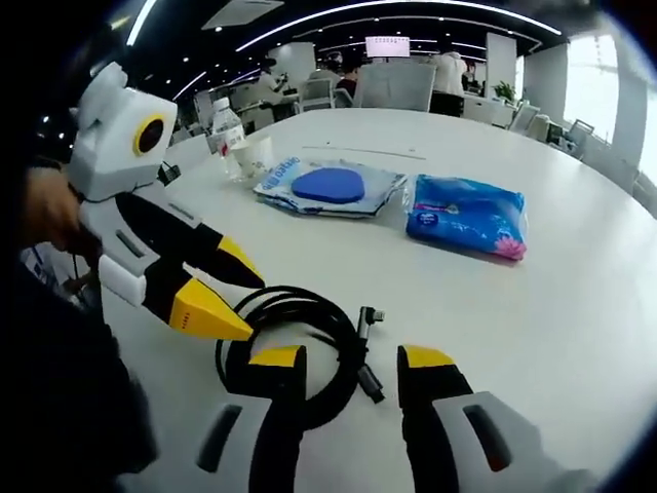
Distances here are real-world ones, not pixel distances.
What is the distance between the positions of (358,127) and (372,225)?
47.6 cm

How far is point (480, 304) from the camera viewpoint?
160 millimetres

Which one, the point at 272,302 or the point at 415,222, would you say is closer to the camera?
the point at 272,302

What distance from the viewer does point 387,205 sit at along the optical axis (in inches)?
10.64

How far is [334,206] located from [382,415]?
22.6 centimetres

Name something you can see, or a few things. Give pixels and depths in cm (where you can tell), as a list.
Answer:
- blue tissue pack (468, 215): 20.5 cm
- cable (308, 301)
- bottle (229, 127): 31.7 cm
- paper cup (252, 158): 30.8 cm

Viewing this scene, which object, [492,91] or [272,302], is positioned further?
[492,91]

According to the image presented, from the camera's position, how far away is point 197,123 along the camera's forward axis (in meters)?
3.664

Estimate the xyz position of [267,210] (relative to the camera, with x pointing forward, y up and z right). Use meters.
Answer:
(0.295, 0.059, -0.114)

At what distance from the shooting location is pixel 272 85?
2.613m

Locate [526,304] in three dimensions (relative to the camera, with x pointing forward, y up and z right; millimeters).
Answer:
(149, -51, 170)

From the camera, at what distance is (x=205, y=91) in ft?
11.081

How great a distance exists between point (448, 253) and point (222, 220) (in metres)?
0.314

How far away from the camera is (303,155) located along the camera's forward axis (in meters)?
0.440

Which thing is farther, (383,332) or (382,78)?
(382,78)

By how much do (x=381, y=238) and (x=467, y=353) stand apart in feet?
0.471

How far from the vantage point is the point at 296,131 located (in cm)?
63.2

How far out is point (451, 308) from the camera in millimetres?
163
